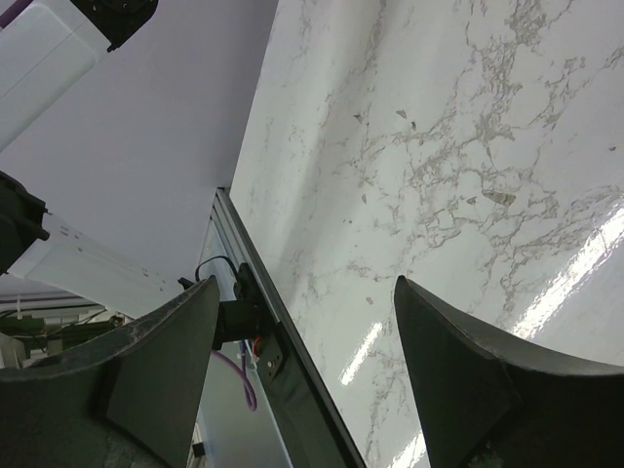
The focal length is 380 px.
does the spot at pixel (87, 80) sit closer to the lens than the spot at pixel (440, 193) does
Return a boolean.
False
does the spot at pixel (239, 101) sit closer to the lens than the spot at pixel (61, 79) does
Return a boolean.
False
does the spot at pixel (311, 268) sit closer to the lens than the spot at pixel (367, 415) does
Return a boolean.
False
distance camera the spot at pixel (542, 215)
24.3 cm
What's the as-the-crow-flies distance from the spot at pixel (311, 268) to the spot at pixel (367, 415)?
18.0 cm
